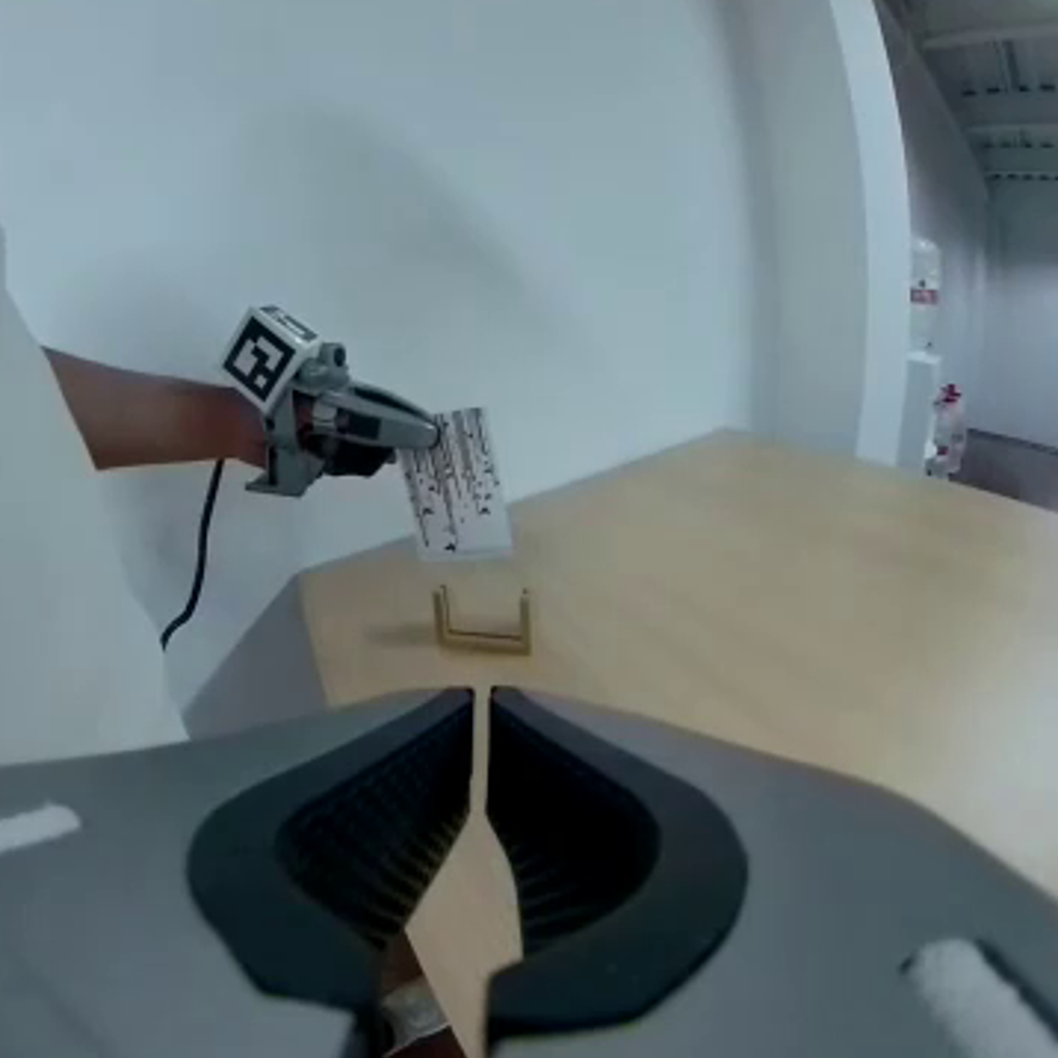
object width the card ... 81mm.
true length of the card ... 133mm.
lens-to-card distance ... 399mm.
